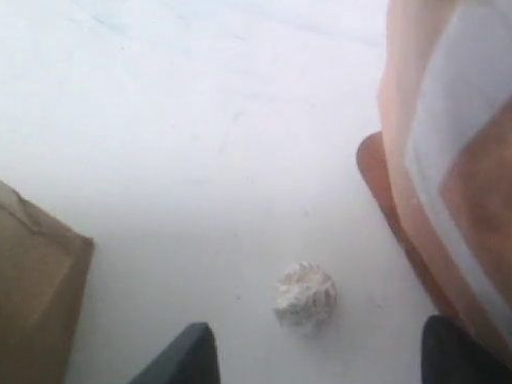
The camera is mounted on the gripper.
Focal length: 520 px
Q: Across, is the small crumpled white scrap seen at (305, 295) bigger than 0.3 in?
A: yes
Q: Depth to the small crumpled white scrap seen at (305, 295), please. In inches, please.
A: 5.9
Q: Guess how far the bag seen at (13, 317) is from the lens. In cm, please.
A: 14.1
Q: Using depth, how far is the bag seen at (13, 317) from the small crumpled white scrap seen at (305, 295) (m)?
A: 0.079
